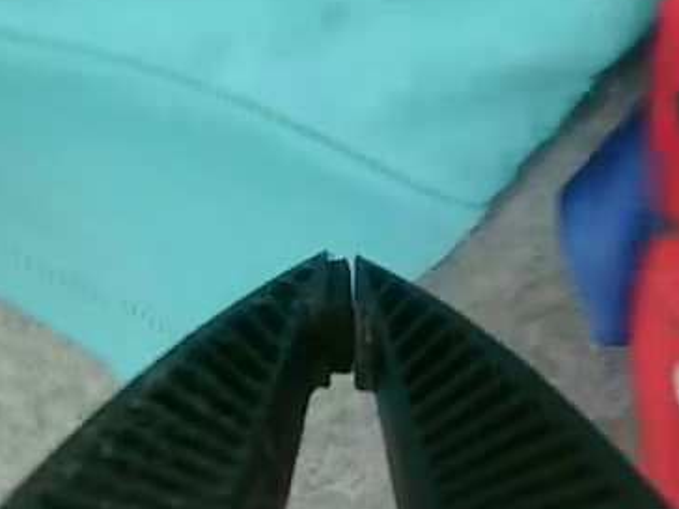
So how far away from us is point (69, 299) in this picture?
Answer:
21.0 cm
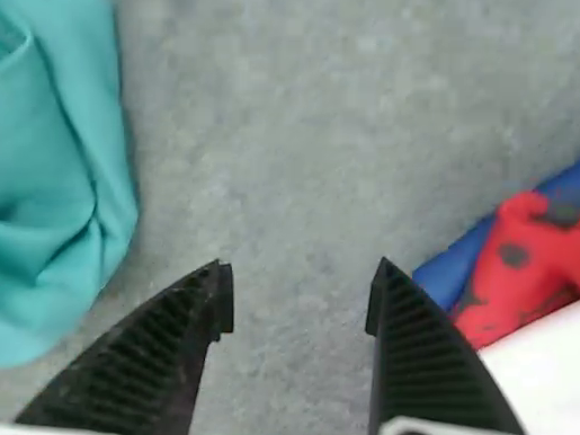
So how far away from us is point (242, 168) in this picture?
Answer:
20.3 cm
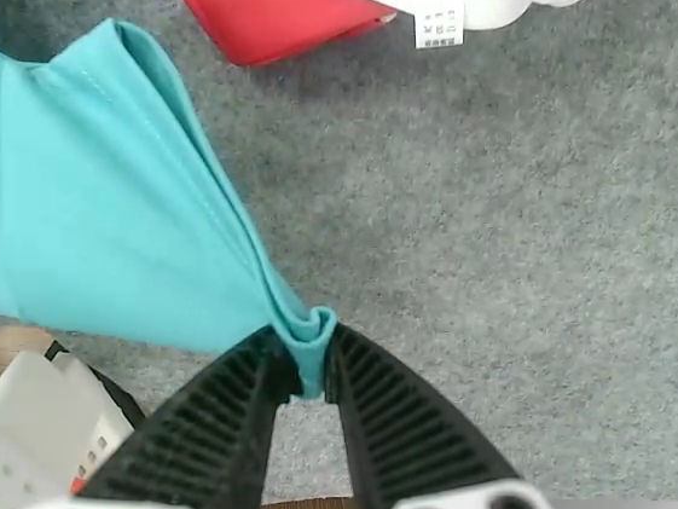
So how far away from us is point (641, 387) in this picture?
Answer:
27.7 cm
